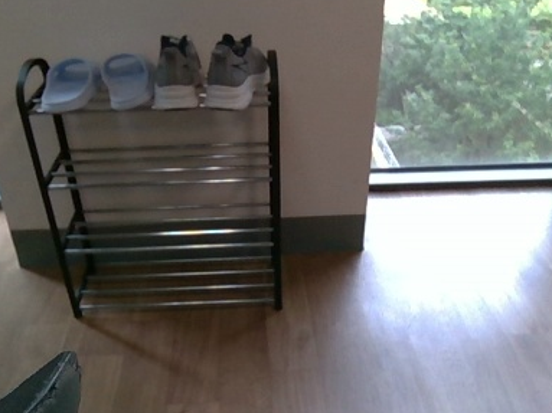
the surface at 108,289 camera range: 1.34 metres
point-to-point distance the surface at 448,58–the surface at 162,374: 1.19 metres
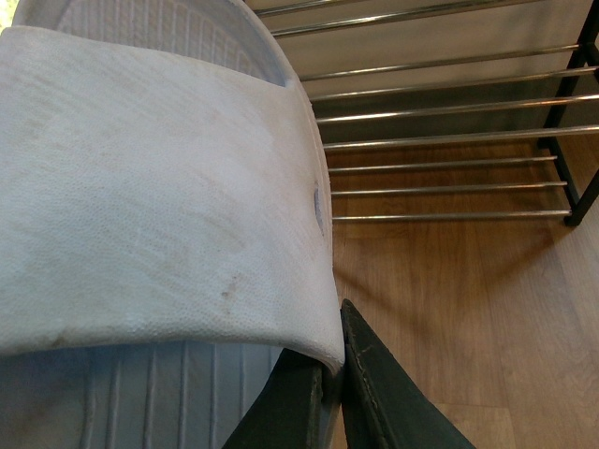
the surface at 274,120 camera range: 0.09 metres
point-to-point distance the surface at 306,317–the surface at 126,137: 0.05 metres
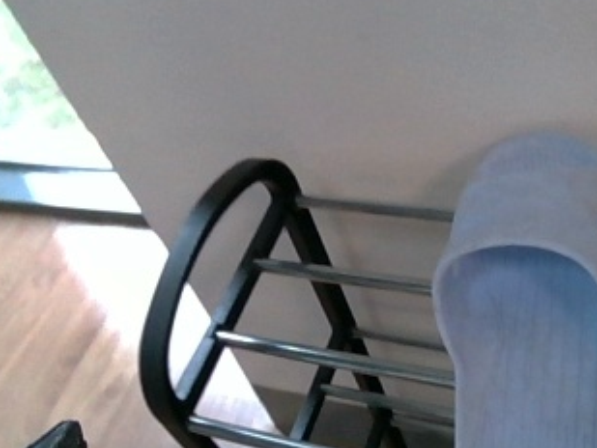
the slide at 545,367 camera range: 0.36 metres
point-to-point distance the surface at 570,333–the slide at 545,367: 0.02 metres
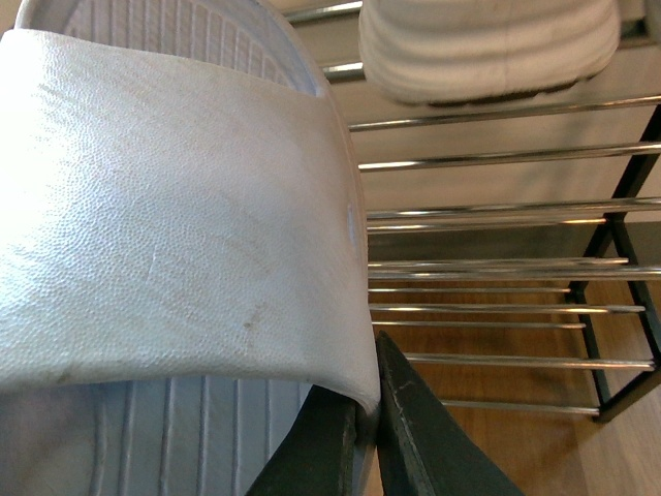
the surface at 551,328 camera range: 0.60 metres
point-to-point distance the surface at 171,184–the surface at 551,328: 0.64 metres
